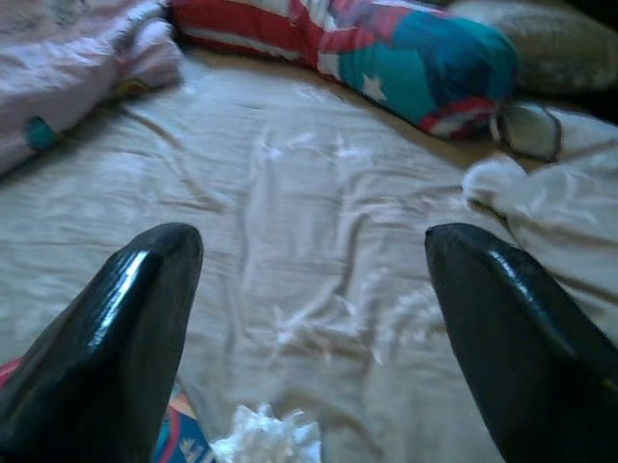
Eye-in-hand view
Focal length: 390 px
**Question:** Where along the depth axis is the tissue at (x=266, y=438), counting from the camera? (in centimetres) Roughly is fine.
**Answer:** ~33 cm.

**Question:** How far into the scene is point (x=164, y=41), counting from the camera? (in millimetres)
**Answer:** ~823 mm.

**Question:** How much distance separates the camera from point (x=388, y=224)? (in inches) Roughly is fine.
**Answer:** ~23 in.

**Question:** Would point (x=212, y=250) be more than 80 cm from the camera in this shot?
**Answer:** No.

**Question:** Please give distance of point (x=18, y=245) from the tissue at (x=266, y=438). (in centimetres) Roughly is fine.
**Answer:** ~39 cm.

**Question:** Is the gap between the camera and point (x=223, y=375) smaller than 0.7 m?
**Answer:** Yes.

